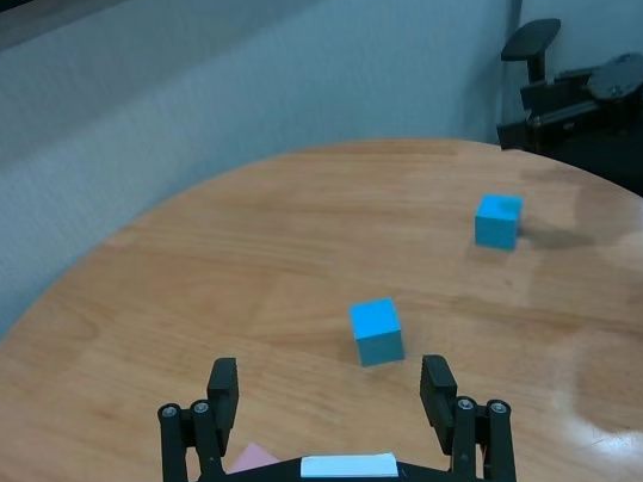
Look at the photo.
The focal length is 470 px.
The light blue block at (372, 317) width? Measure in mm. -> 29
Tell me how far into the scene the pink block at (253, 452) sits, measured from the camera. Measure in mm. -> 257
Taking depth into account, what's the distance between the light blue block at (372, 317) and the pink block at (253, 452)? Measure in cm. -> 11.3
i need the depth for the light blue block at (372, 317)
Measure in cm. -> 31.1
